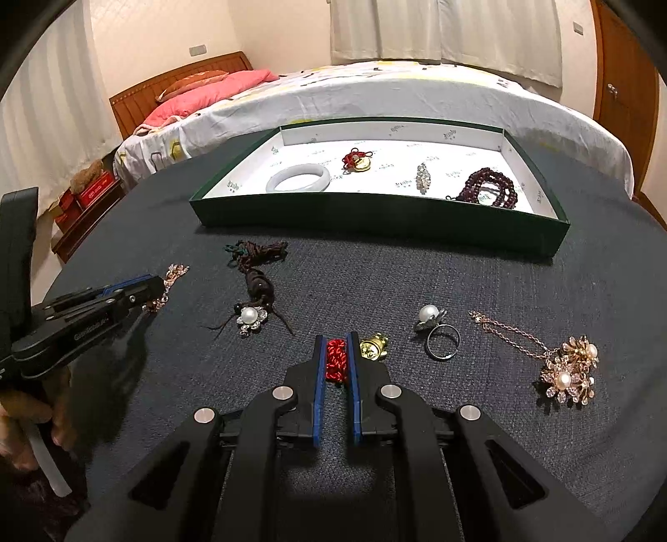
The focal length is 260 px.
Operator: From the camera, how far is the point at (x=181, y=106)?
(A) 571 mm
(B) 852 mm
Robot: B
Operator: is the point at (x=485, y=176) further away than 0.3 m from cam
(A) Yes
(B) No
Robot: B
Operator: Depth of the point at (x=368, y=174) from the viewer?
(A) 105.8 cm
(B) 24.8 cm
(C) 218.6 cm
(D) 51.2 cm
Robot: B
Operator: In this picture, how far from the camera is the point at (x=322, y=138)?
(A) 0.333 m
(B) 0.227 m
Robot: A
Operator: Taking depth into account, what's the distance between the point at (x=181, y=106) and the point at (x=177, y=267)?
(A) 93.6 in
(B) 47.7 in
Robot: B
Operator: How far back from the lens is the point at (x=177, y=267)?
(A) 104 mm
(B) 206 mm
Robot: B
